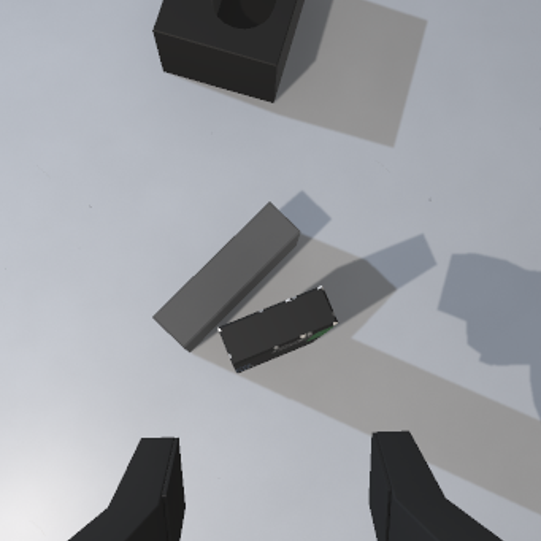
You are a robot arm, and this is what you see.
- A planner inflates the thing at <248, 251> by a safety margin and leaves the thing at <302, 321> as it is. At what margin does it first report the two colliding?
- 0.009 metres
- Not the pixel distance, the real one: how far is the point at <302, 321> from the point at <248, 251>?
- 0.068 metres
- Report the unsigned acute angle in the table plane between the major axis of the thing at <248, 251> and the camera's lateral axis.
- 46°
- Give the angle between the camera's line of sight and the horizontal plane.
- 79°
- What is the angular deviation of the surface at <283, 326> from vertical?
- 90°
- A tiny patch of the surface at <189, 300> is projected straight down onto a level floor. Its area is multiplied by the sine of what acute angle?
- 90°
